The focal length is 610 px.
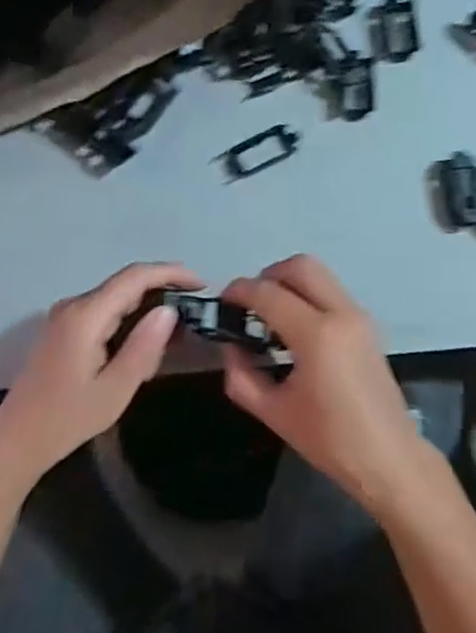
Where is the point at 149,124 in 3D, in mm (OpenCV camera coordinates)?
(-63, -137, 416)

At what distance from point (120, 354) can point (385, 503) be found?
0.151 m

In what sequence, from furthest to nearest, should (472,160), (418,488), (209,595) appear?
(209,595)
(472,160)
(418,488)

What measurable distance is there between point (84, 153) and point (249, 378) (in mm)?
204

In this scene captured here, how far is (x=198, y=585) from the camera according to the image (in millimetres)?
519

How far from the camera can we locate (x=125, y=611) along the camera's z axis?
1.678 ft

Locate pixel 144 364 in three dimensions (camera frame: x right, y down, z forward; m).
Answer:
(-0.049, 0.024, 0.328)

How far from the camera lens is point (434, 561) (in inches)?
12.30

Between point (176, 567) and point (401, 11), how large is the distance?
467mm

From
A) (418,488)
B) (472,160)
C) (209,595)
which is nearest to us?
(418,488)

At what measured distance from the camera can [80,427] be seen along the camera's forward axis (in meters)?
0.328

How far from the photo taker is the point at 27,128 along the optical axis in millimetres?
413

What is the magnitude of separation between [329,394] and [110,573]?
1.057 ft

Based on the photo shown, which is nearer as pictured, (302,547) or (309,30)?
(309,30)

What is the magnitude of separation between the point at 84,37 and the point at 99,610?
0.432 m

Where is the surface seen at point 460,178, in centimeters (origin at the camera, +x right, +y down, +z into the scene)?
(15.0, -9.4, 39.8)

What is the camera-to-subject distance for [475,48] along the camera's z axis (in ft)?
1.346

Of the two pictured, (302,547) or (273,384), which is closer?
(273,384)

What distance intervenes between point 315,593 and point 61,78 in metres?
0.436

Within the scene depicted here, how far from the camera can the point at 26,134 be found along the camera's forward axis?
1.352 feet

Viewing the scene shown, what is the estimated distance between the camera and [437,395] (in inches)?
20.26

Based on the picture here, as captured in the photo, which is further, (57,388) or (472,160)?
(472,160)

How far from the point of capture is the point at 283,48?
1.347 ft
